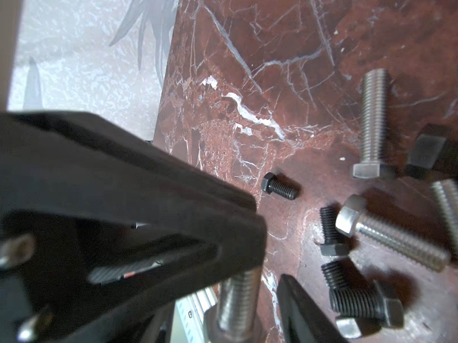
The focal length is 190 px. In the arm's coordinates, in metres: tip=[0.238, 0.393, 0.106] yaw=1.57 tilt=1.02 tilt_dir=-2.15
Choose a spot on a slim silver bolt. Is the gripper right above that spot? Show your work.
Slim silver bolt: pixel (230, 320)
Spot straight below the gripper: (315, 248)
Offset right in the picture: about 0.021 m, ignoring height (the point only appears left of the landing spot because of the viewpoint)
Offset up in the picture: about 0.000 m
Picture right, in the arm's axes = (cos(yaw), sin(yaw)) = (cos(1.57), sin(1.57)) = (0.001, 1.000)
Picture up, in the arm's axes = (-sin(yaw), cos(yaw)) = (-1.000, 0.001)
Move = offset right * picture right + offset up * picture up = 0.021 * (0.001, 1.000) + 0.000 * (-1.000, 0.001) = (0.000, 0.021) m
New position = tip + move = (0.238, 0.393) + (0.000, 0.021) = (0.238, 0.414) m
Distance to move = sqrt(0.000^2 + 0.021^2) = 0.021 m
Lined up (within 0.02 m)? 0.021 >= 0.02, so no
